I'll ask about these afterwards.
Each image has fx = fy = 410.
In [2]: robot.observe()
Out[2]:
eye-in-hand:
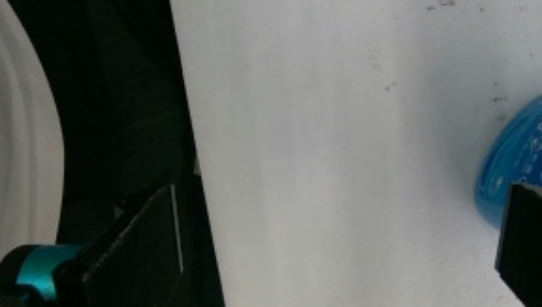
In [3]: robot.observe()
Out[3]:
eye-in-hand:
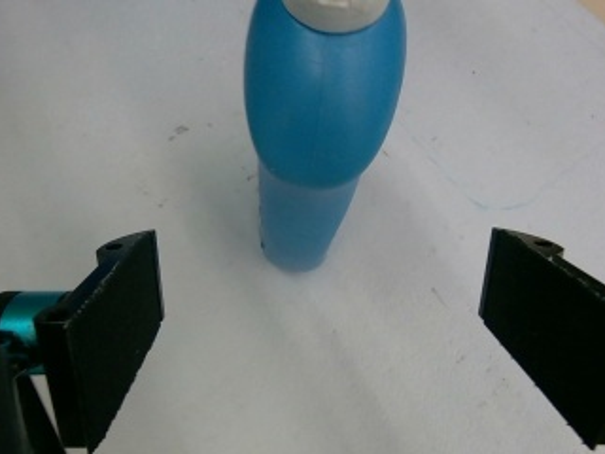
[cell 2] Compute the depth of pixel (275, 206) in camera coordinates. Approximately 10.0 inches.
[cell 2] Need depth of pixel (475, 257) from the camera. Approximately 9.3 inches.
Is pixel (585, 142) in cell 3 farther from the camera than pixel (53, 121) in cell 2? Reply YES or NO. YES.
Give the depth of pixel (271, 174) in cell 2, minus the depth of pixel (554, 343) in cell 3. 6.7 inches.
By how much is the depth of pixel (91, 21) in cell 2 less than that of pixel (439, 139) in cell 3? 1.7 inches.
